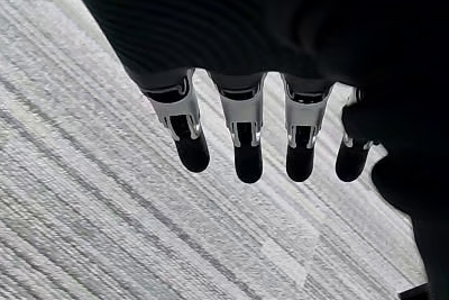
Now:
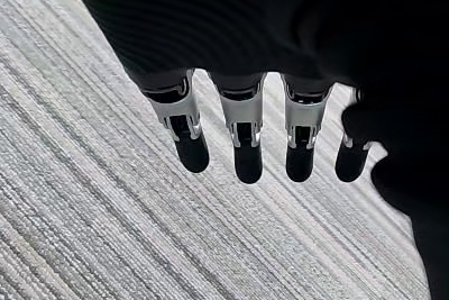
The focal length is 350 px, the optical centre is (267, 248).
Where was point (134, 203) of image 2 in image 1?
[56, 128]
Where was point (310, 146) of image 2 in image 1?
on the gripper
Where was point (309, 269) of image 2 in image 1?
[250, 196]
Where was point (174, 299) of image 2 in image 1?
[109, 220]
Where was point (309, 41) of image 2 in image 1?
on the gripper
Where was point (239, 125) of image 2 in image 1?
on the gripper
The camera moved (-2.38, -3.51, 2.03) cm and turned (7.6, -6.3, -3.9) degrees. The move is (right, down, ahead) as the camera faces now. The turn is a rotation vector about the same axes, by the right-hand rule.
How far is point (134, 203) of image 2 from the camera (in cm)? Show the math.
Match in image 1: (56, 128)
Lens distortion: small
With the camera's turn undone = (56, 128) rotated by (-7.6, 6.3, 3.9) degrees = (118, 172)
Parallax in y = 172 − 203 = -31 px
Pixels from centre = 172 − 248 = -76 px
Depth = (focal length × move down − pixels from centre × move ahead) ÷ parallax = (350 × (-3.51) − (-76) × 2.03) ÷ (-31) = (-1228.5 − (-154.28)) ÷ (-31) = -1074.22 ÷ (-31) = 34.7 cm
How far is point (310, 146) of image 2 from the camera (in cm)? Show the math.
Match in image 1: it moves with the camera, so can't triangulate
Estimated depth ≈ 17.0 cm
